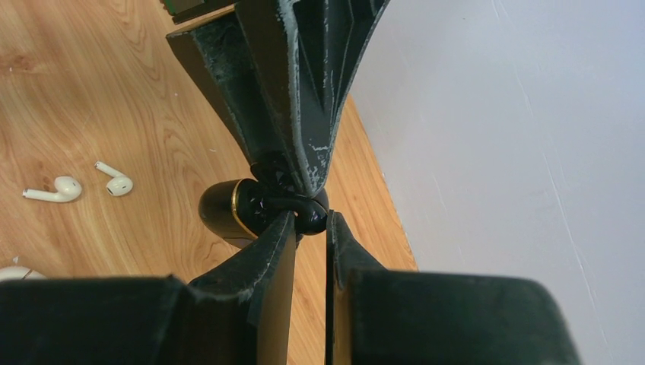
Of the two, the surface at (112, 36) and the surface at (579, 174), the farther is the surface at (579, 174).
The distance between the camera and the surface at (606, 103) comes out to 14.6 in.
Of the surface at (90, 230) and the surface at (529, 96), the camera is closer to the surface at (90, 230).
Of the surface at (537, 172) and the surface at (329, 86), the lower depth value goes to the surface at (329, 86).
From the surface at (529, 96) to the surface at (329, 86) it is 15.2 in.
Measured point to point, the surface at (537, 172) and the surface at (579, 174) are 1.7 in apart.
